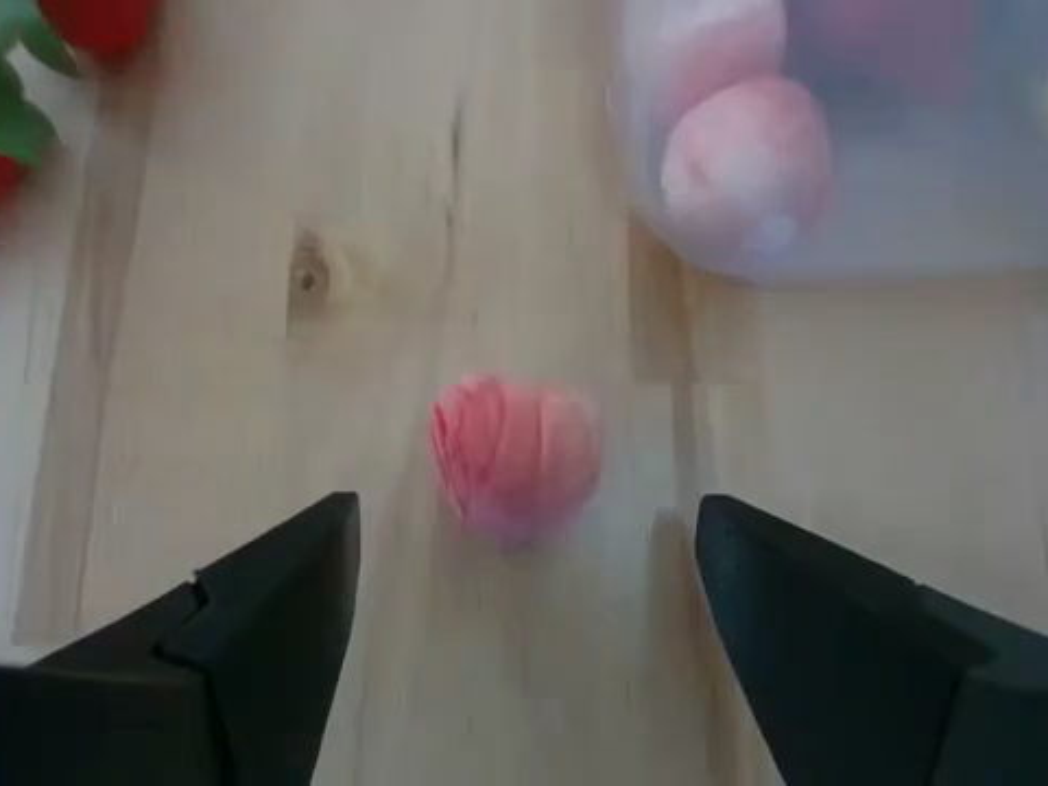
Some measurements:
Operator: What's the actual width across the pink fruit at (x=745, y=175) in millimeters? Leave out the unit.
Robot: 26
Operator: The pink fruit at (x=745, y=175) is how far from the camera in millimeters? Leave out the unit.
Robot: 110
